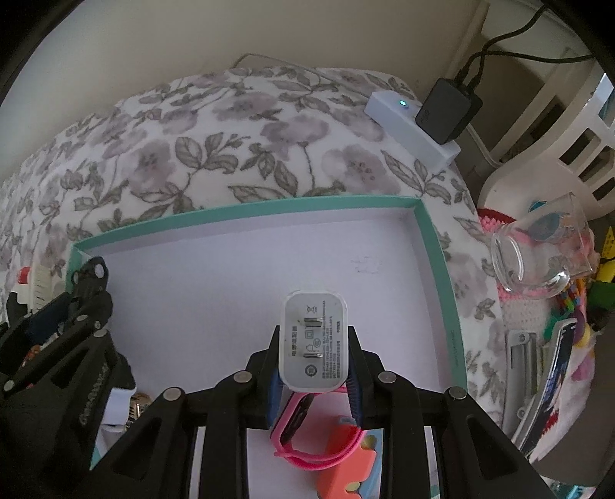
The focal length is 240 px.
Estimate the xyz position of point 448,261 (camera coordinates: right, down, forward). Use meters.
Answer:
(0.121, -0.008, 0.184)

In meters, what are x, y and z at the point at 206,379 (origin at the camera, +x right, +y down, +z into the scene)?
(-0.070, 0.073, 0.135)

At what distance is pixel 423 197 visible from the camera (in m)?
0.20

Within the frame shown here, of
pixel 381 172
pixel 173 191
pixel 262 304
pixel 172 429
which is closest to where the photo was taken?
pixel 172 429

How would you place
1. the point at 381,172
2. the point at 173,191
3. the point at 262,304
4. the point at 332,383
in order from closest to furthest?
the point at 332,383
the point at 262,304
the point at 173,191
the point at 381,172

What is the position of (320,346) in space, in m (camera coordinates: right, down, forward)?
(0.003, 0.029, 0.089)

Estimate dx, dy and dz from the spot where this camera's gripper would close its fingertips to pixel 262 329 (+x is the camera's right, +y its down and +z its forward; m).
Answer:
(-0.034, 0.003, 0.021)

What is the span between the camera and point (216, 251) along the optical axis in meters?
0.16

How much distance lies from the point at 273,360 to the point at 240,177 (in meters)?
0.16

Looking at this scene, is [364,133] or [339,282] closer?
[339,282]

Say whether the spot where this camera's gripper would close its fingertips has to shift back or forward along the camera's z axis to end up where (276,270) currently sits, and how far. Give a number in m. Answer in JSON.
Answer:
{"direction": "forward", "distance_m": 0.034}

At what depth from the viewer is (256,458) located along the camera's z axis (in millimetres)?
121

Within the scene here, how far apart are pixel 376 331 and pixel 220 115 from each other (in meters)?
0.27

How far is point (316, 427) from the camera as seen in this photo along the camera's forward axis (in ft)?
0.44

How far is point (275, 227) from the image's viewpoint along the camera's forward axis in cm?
17.2

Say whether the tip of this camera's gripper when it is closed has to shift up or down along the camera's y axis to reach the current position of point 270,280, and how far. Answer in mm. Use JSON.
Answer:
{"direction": "up", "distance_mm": 29}

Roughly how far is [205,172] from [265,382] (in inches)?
7.32

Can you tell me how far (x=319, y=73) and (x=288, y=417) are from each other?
400 millimetres

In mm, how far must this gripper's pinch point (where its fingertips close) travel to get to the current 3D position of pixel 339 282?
49

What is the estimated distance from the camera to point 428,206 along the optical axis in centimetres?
20.0

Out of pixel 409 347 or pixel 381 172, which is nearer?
pixel 409 347

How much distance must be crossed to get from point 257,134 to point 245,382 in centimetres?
22.0

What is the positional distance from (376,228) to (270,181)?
3.82 inches

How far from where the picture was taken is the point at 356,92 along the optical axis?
24.8 centimetres

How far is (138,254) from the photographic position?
154mm

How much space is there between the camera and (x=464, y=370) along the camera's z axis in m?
0.13
